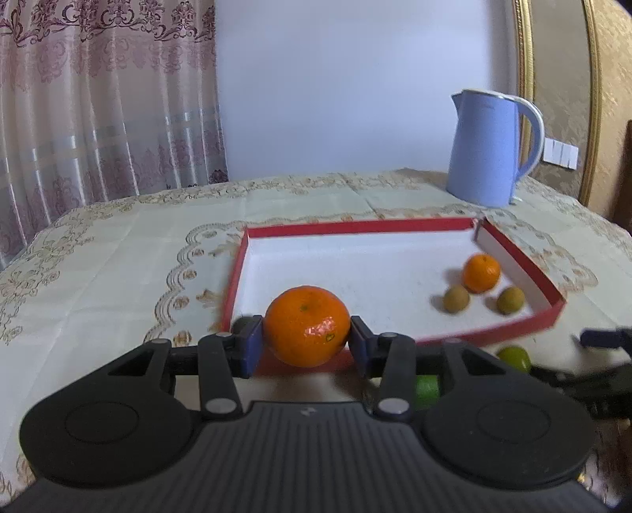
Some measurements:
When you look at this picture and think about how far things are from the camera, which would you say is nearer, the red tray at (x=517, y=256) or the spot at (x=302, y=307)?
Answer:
The spot at (x=302, y=307)
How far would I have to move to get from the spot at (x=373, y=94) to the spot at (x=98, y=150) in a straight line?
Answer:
100.6 centimeters
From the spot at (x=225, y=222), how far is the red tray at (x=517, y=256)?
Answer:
41.2 centimeters
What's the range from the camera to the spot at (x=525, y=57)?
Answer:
63.4 centimeters
